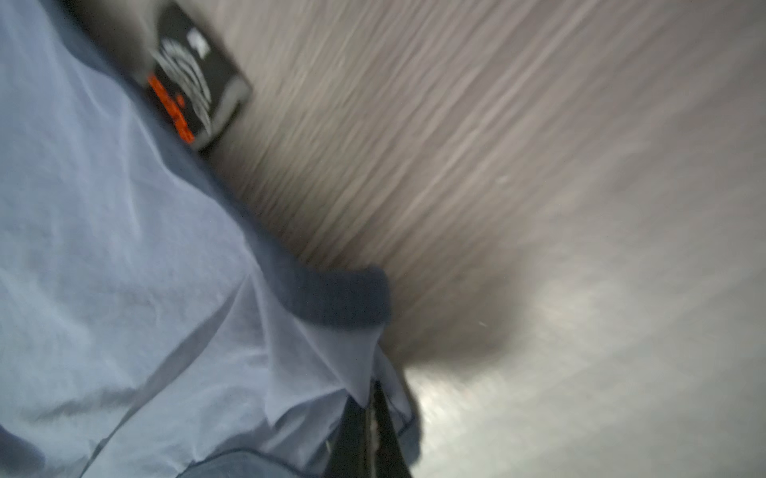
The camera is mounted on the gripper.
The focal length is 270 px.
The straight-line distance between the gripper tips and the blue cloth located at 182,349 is 9.1 cm.
